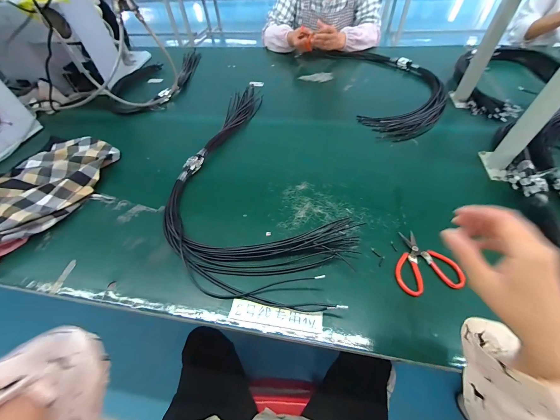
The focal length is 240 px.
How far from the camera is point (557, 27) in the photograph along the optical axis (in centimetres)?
107.9

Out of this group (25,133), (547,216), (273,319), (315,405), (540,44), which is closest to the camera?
(273,319)

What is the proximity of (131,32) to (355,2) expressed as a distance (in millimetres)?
2020

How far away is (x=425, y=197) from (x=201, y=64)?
111.0 centimetres

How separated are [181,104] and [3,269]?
745mm

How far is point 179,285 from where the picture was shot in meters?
0.455

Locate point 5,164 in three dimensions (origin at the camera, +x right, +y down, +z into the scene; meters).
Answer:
(-0.870, -0.144, 0.761)

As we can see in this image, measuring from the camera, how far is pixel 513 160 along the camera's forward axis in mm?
547

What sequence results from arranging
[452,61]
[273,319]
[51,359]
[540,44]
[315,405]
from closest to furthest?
[51,359]
[273,319]
[315,405]
[452,61]
[540,44]

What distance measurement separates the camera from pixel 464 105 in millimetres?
752

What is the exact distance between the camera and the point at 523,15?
1.153 meters

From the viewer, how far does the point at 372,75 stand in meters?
1.001

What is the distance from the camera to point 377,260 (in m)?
0.449

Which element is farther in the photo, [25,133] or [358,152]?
[25,133]

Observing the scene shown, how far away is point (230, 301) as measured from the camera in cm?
42.1

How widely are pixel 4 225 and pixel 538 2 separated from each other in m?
2.140

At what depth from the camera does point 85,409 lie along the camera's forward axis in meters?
0.197

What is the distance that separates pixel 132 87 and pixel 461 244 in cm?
126.9

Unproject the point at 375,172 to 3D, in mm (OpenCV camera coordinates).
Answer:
(241, -93, 603)

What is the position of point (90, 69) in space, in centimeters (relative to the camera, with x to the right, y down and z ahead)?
(-71.7, -53.3, 90.9)

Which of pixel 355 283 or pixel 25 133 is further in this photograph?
pixel 25 133

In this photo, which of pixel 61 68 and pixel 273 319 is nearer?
pixel 273 319

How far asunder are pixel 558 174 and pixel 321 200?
52.4 cm
